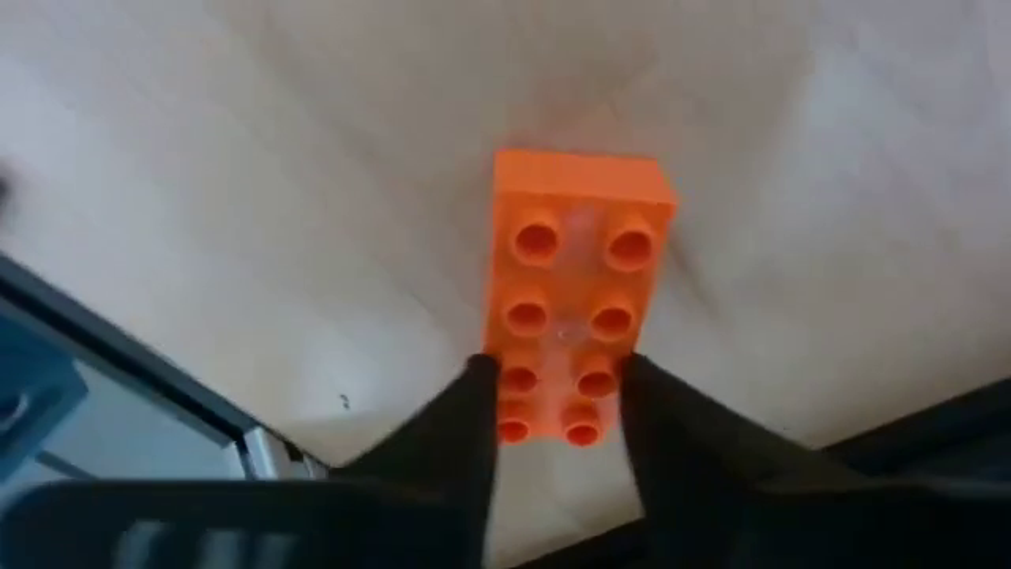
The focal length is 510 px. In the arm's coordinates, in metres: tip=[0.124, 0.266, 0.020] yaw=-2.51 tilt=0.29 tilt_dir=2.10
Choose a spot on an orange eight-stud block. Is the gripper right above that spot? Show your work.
Orange eight-stud block: at (572, 302)
Spot straight below the gripper: (556, 373)
Gap right in the image ~ 0.001 m
Gap up in the image ~ 0.022 m
Image right, in the arm's axes = (cos(yaw), sin(yaw)) = (cos(-2.51), sin(-2.51)) = (-0.807, -0.590)
Image up, in the arm's axes = (-sin(yaw), cos(yaw)) = (0.590, -0.807)
Move = gap right * image right + gap up * image up = 0.001 * (-0.807, -0.590) + 0.022 * (0.590, -0.807) = (0.012, -0.018) m
New position = tip + move = (0.124, 0.266) + (0.012, -0.018) = (0.136, 0.248) m
Distance to move = sqrt(0.012**2 + (-0.018)**2) = 0.022 m
Lined up (within 0.02 m)? 0.022 >= 0.02, so no
